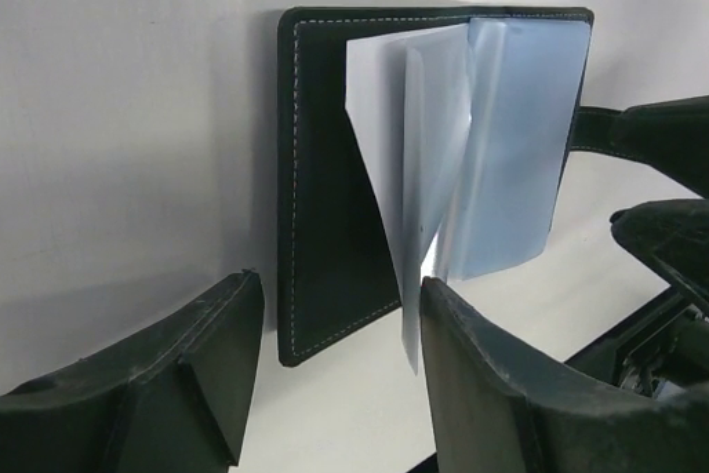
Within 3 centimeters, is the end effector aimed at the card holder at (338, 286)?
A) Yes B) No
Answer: A)
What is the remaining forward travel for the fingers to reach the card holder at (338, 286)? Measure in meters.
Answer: 0.009 meters
